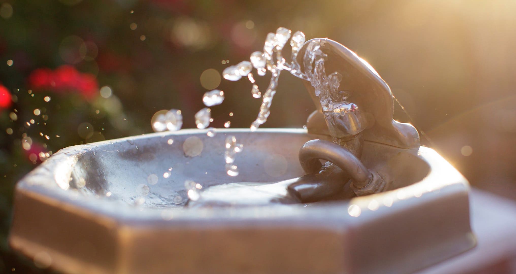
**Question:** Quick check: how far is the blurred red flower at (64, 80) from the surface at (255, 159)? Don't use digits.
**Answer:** thirty-one centimetres

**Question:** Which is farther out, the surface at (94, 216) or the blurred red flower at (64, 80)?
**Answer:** the blurred red flower at (64, 80)

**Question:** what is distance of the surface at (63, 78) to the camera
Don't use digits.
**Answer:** sixty-eight centimetres

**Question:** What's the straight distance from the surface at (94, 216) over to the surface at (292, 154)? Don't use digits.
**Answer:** twenty-two centimetres

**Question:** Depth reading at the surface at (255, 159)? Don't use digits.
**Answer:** forty-nine centimetres

